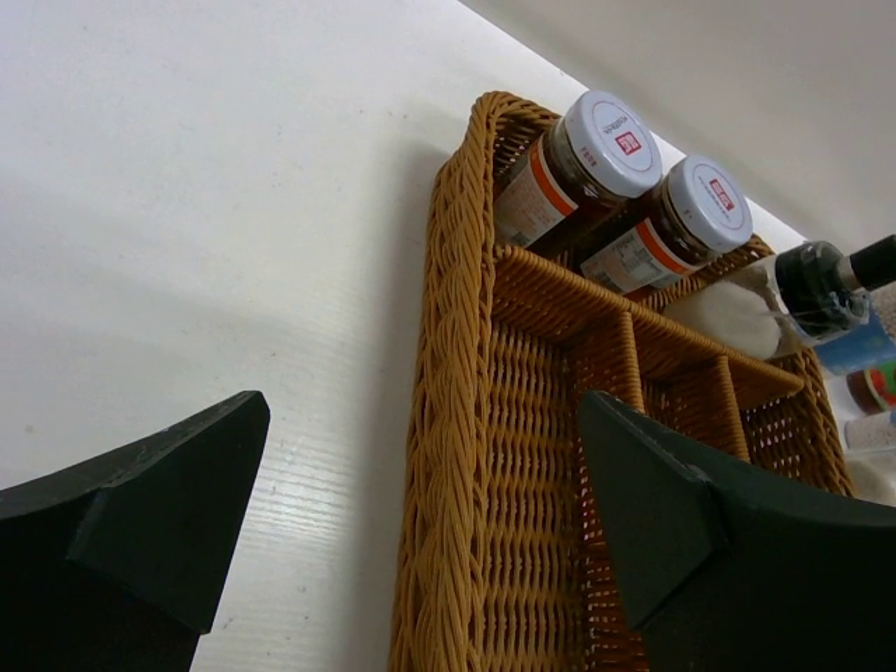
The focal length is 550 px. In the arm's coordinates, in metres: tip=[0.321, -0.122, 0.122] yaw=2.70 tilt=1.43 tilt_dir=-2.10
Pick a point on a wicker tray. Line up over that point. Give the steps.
Wicker tray: pixel (508, 587)
Spot straight below the gripper: (292, 493)
Error right in the picture ≈ 0.107 m
Error up in the picture ≈ -0.032 m
Picture right, in the arm's axes = (cos(yaw), sin(yaw)) = (cos(2.70), sin(2.70)) = (-0.904, 0.427)
Picture up, in the arm's axes = (-sin(yaw), cos(yaw)) = (-0.427, -0.904)
Move = error right · picture right + error up · picture up = 0.107 · (-0.904, 0.427) + (-0.032) · (-0.427, -0.904) = (-0.083, 0.075) m
New position = tip + move = (0.321, -0.122) + (-0.083, 0.075) = (0.238, -0.047) m
Distance to move = √((-0.083)² + 0.075²) = 0.112 m
Lined up before the move (within 0.02 m)? 0.112 ≥ 0.02, so no
